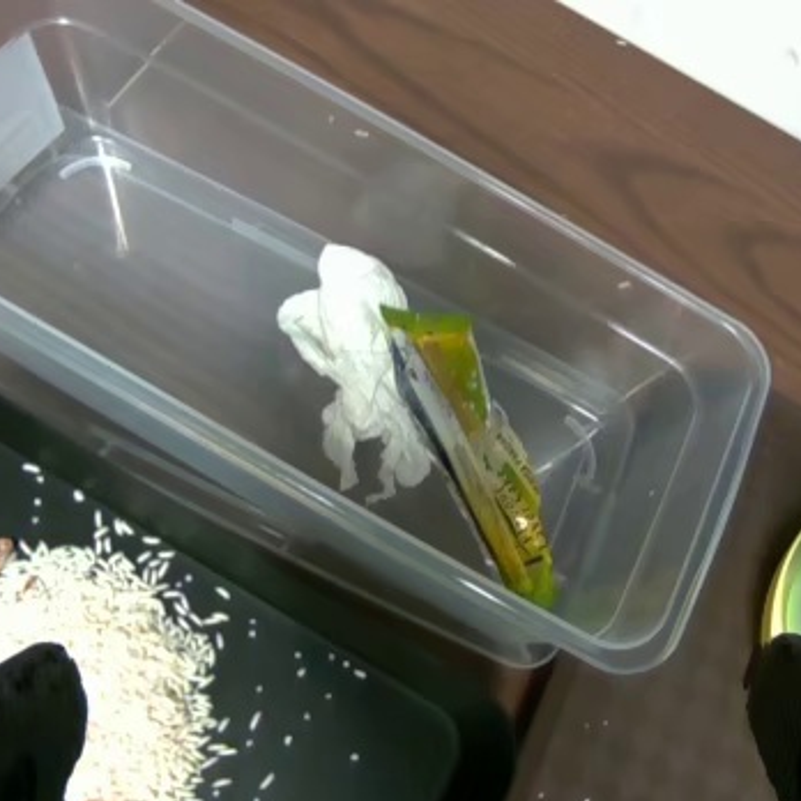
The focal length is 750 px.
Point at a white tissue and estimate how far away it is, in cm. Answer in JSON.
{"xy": [330, 323], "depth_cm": 31.2}
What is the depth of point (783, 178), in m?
0.454
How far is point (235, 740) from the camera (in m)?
0.282
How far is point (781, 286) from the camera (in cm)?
42.2
